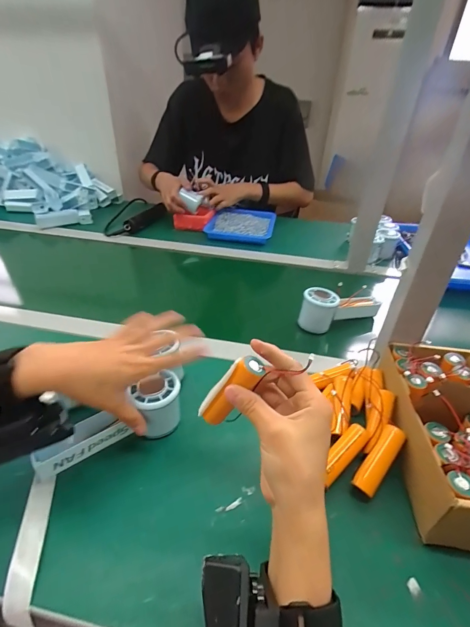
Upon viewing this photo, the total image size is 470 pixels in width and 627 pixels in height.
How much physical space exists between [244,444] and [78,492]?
0.17 metres

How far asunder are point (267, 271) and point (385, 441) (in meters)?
0.97

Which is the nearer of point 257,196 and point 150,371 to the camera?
point 150,371

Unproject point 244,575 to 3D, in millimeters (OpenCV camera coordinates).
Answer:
(6, 157, 194)

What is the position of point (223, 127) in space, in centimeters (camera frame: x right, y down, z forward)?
(-3.8, -63.0, 109.4)

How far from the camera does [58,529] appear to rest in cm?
28.8

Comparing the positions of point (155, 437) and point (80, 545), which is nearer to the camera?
point (80, 545)

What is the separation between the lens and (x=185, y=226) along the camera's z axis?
879mm

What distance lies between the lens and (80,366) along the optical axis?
289 millimetres

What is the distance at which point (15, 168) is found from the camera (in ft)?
3.14

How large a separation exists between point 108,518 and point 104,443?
0.222 ft

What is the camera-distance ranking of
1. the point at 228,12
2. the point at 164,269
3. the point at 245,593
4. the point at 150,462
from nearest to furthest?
the point at 245,593 → the point at 150,462 → the point at 228,12 → the point at 164,269

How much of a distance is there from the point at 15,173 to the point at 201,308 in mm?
785

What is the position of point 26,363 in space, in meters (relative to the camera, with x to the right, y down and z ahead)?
(-0.173, 0.042, 0.269)

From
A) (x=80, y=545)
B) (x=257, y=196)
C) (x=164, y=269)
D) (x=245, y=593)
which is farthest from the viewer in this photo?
(x=164, y=269)

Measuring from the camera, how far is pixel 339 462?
326 millimetres

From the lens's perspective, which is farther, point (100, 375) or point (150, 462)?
point (150, 462)

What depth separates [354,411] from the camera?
39.5 cm

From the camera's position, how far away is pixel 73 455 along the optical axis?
31.4 centimetres

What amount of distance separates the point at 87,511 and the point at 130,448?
0.224 ft

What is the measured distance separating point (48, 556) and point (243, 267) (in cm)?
107.1

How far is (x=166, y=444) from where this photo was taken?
1.186 ft

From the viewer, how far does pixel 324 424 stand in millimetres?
239
